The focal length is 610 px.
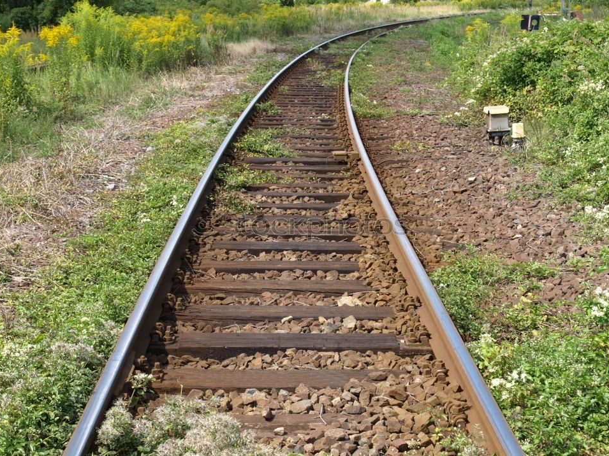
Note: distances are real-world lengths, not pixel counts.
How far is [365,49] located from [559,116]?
13.0 m

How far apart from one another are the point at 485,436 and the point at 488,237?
2.82 metres

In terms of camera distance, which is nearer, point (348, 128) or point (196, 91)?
point (348, 128)

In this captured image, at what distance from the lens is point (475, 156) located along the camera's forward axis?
7.71 m

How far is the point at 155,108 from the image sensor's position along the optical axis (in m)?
10.5

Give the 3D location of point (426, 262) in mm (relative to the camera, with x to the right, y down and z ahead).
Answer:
(975, 272, 4851)

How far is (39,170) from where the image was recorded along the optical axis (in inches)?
266

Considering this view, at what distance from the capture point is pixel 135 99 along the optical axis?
11104 millimetres

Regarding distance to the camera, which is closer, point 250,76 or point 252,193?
point 252,193

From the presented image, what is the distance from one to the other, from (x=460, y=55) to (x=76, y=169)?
419 inches

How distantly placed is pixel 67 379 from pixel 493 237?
12.1ft

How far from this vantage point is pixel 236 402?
3.21 metres

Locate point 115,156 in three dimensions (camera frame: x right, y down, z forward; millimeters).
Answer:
(-2348, -885, 7547)

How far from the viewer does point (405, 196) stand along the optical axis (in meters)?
6.46

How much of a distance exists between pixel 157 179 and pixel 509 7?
41298mm

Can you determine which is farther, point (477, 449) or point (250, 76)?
point (250, 76)

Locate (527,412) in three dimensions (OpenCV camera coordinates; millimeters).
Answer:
(1133, 938, 3096)

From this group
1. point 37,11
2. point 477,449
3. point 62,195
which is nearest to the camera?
point 477,449

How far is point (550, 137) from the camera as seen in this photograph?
7.42 metres

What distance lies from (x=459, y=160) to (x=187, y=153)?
3.42 metres

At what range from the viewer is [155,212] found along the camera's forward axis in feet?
19.0

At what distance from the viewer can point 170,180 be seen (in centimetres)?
660

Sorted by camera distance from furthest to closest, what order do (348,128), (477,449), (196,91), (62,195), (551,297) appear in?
(196,91)
(348,128)
(62,195)
(551,297)
(477,449)
